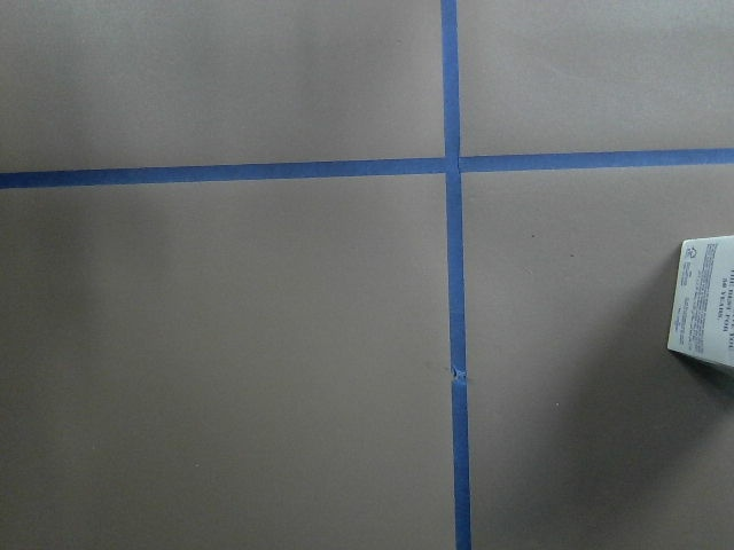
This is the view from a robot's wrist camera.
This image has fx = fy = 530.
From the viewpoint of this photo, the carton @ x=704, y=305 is 12.0 inches away.
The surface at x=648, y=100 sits 13.0 inches from the camera.
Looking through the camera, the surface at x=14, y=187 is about 13.2 inches away.
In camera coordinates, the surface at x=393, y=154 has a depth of 13.1 inches.
